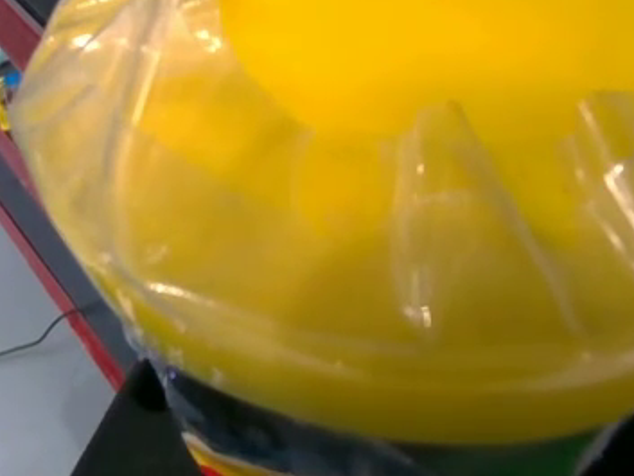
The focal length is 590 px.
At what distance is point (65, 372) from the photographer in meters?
1.22

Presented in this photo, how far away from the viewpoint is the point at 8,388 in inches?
47.54

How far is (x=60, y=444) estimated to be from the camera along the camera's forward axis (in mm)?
1148

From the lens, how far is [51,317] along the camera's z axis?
1.28 metres

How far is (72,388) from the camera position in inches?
47.41

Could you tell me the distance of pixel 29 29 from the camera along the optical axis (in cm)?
43.2

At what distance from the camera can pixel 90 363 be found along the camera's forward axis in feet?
4.04

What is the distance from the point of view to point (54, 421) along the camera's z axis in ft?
3.85
